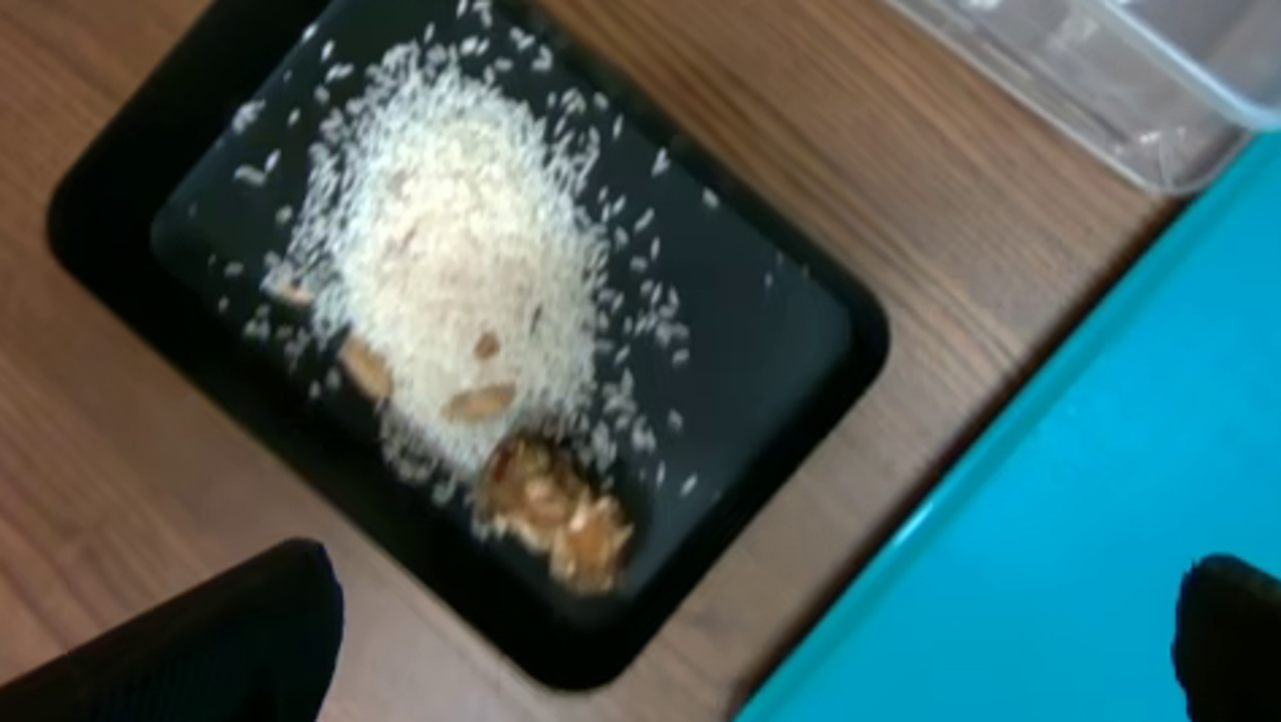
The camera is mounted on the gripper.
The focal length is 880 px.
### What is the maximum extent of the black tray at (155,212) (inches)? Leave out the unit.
10.9

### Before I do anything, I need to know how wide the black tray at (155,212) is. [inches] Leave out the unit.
7.7

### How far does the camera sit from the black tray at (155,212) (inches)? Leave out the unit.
13.9

